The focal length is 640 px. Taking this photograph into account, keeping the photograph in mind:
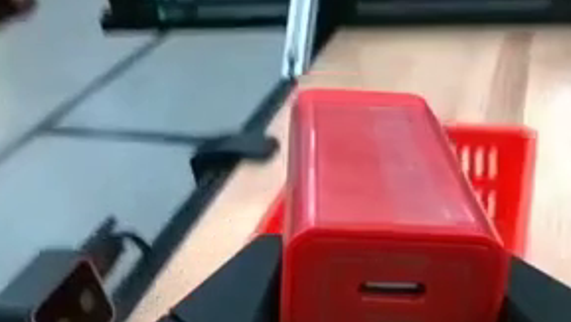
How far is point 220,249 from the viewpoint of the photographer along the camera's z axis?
1.211ft

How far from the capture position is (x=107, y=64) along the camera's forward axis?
9.496ft

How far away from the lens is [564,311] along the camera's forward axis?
2.91 inches

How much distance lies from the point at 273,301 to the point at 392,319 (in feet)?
0.051

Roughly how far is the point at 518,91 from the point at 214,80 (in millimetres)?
2162

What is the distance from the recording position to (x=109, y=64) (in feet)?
9.483

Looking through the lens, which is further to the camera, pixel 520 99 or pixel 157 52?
pixel 157 52

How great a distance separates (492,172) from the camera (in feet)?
1.082

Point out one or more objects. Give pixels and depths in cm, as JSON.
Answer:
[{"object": "red block", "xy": [380, 307], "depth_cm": 8.0}]

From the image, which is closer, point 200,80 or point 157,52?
point 200,80

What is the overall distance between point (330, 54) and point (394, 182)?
0.505 meters

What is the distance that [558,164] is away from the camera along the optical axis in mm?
386

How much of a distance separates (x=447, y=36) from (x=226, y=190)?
275 millimetres

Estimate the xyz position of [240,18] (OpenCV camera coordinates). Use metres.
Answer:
(-0.046, -0.147, 0.660)

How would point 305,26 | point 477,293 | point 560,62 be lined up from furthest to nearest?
1. point 305,26
2. point 560,62
3. point 477,293

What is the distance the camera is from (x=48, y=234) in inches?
70.69

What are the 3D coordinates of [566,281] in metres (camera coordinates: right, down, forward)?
(0.136, 0.058, 0.306)

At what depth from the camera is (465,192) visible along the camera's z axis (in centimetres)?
8.8
